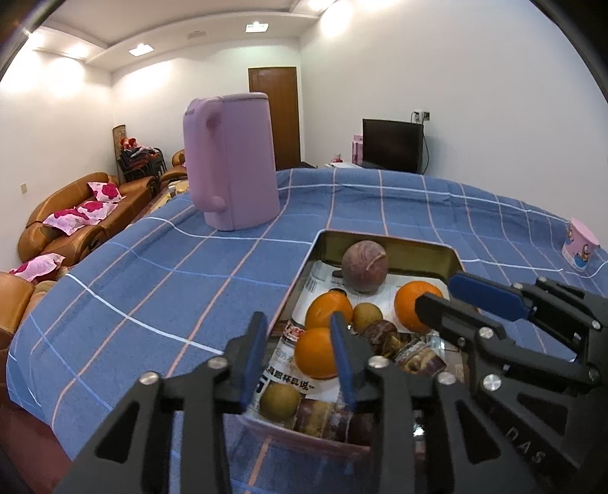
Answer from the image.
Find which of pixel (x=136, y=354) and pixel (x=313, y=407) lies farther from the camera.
Pixel (x=136, y=354) is farther.

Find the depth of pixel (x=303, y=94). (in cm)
It's about 344 cm away.

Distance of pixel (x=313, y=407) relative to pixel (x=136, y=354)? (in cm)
Somewhere around 16 cm.

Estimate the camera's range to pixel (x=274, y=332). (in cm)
About 15 cm.

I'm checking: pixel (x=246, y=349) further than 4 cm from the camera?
Yep.

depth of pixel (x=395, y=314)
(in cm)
Looks like 20 cm.

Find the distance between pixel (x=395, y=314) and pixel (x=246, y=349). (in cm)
Around 15 cm.

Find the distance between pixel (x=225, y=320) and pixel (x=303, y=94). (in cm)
Roughly 446 cm in a straight line.

